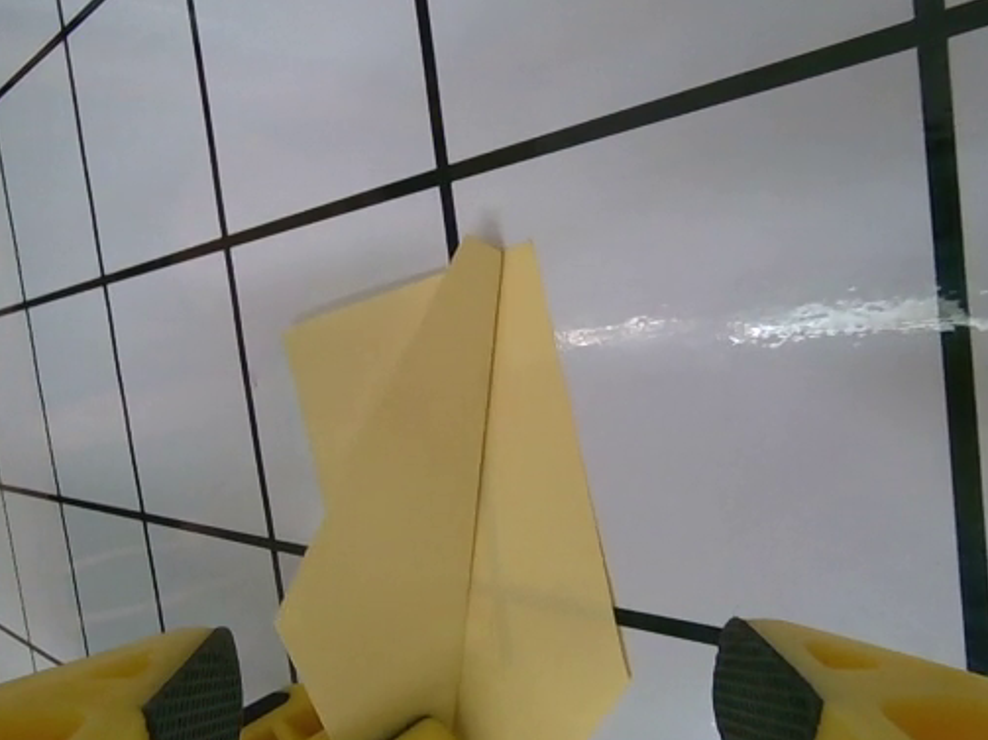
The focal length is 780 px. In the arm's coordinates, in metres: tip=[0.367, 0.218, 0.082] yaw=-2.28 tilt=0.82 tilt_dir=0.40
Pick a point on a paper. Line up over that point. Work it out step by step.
Paper: at (503, 605)
Where the gripper would land: (738, 522)
Offset right in the image ~ -0.058 m
Offset up in the image ~ -0.034 m
Image right, in the arm's axes = (cos(yaw), sin(yaw)) = (cos(-2.28), sin(-2.28)) = (-0.651, -0.759)
Image up, in the arm's axes = (-sin(yaw), cos(yaw)) = (0.759, -0.651)
Move = offset right * image right + offset up * image up = -0.058 * (-0.651, -0.759) + (-0.034) * (0.759, -0.651) = (0.012, 0.066) m
Target = tip + move = (0.367, 0.218) + (0.012, 0.066) = (0.379, 0.284) m
Distance to move = sqrt(0.012**2 + 0.066**2) = 0.067 m
Already lined up (within 0.02 m)? 0.067 >= 0.02, so no
